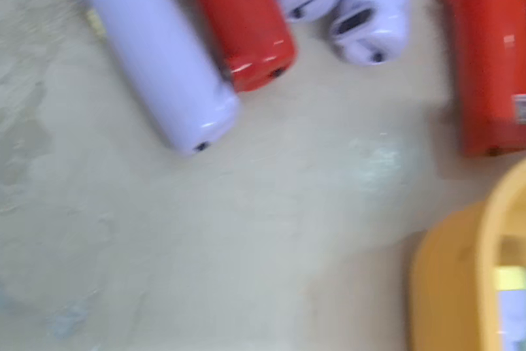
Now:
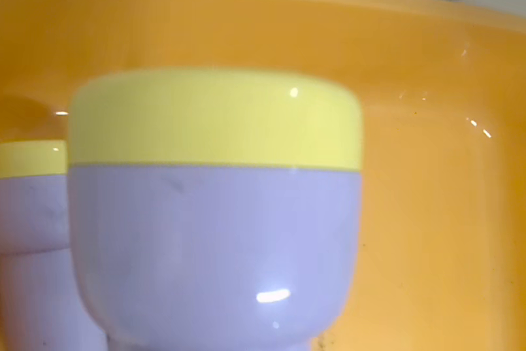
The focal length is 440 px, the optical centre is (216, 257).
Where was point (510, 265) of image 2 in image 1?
out of view
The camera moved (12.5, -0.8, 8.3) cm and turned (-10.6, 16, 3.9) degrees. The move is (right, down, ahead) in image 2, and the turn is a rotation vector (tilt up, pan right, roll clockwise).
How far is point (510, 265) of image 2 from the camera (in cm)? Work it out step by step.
In image 1: out of view, so can't triangulate
Estimated depth ≈ 30.9 cm
